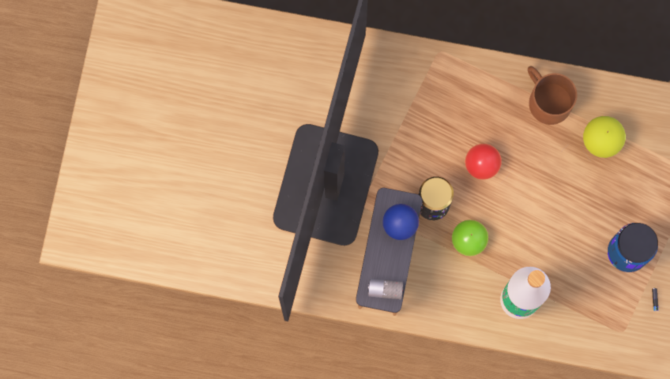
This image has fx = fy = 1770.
What's the distance between the spot at column 351, row 83 and the ball near column 400, row 222?
Answer:
Close to 0.33 metres.
Compute the norm of the vector from the spot at column 339, row 221 to the battery near column 385, row 289.
Answer:
Roughly 0.29 metres.
Estimate depth: the monitor near column 329, row 176.
Answer:
Roughly 3.25 metres from the viewpoint.
distance from camera to the battery near column 385, row 289?
Answer:
It's roughly 3.22 metres from the lens.
